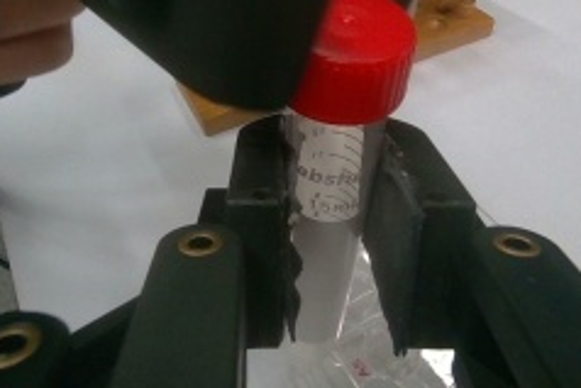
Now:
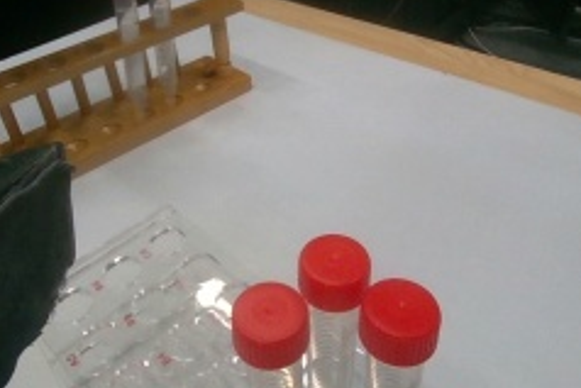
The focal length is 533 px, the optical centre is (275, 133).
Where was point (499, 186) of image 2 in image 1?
out of view
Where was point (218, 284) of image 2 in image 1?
hidden
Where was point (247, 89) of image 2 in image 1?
[486, 34]
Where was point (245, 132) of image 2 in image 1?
[485, 88]
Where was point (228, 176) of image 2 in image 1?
[467, 139]
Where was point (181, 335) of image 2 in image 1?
hidden
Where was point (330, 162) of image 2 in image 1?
out of view
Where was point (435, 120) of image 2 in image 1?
out of view
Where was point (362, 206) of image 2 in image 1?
out of view
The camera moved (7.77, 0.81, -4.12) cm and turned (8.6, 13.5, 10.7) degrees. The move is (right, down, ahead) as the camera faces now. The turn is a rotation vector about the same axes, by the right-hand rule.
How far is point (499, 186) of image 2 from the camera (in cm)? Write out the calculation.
In image 1: out of view, so can't triangulate
Estimated depth: about 36.1 cm
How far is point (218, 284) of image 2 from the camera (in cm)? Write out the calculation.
In image 1: hidden, so can't triangulate
Estimated depth: about 22.2 cm
